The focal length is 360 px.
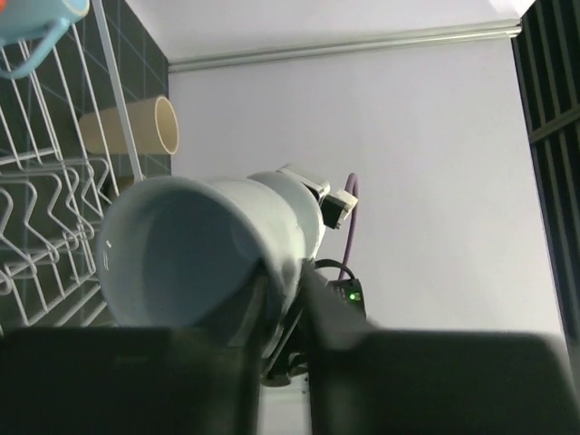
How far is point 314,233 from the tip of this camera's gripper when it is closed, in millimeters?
35

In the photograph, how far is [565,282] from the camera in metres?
2.333

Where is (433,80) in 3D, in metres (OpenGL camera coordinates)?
(0.379, 0.370, -0.937)

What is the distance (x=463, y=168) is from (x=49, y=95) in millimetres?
880

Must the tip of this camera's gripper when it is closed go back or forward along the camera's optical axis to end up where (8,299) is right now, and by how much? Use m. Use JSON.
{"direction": "forward", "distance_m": 0.234}

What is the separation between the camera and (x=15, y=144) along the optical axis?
16.13 inches

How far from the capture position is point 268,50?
0.959 meters

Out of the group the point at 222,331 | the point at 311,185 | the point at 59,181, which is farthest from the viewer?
the point at 59,181

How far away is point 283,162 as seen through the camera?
0.942 m

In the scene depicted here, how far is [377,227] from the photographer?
2.964 feet

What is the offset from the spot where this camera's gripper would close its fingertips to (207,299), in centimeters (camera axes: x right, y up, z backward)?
(-3.3, -1.7, -0.7)

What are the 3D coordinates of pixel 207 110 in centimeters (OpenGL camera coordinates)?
(-22.9, 30.0, -97.2)

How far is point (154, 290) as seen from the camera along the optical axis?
147mm

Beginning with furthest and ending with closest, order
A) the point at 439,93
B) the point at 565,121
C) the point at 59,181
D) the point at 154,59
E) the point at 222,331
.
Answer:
the point at 565,121 > the point at 439,93 > the point at 154,59 > the point at 59,181 > the point at 222,331

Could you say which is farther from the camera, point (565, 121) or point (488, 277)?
point (565, 121)

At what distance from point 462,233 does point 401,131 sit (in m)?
0.302

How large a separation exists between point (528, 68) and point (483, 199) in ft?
8.990

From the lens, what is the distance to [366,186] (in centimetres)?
91.8

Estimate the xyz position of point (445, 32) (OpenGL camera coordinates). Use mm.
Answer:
(409, 495, -930)

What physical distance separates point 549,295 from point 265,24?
3.131ft

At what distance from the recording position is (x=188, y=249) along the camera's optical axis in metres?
0.157

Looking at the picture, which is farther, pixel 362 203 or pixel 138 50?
pixel 362 203

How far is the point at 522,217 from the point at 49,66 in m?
1.008

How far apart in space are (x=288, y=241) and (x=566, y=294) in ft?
9.389

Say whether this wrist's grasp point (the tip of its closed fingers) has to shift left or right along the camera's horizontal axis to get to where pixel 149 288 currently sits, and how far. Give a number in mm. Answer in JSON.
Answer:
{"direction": "left", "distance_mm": 55}

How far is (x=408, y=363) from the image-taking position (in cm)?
3.3

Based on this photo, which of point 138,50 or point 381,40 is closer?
point 138,50
